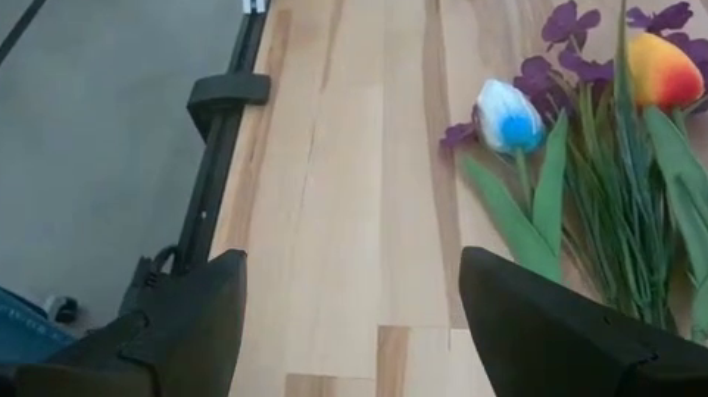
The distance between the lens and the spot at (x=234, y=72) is 35.1 centimetres.
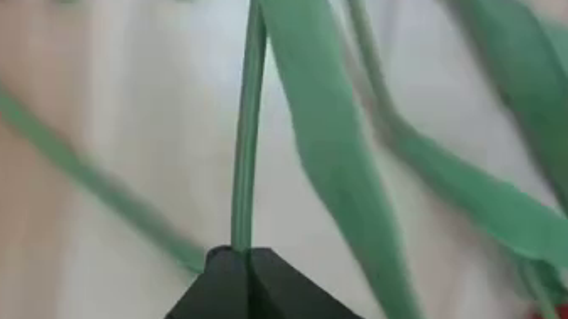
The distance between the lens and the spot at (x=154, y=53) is 15.7 centimetres.
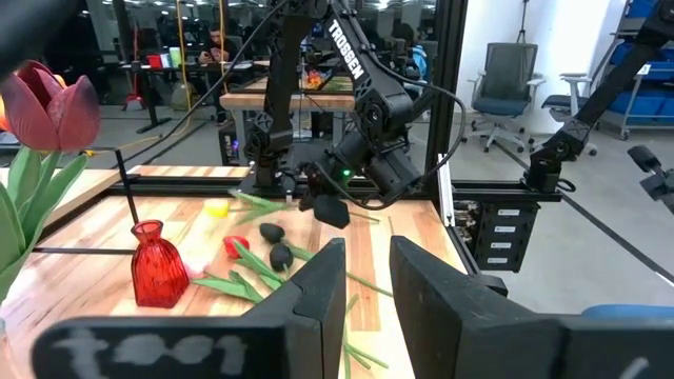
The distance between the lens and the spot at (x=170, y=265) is 44.9 centimetres.
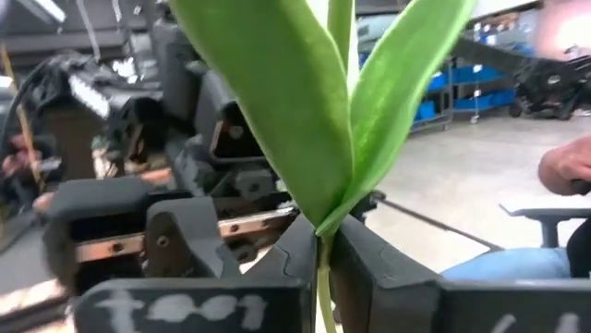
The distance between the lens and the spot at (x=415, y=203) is 275.5 centimetres.
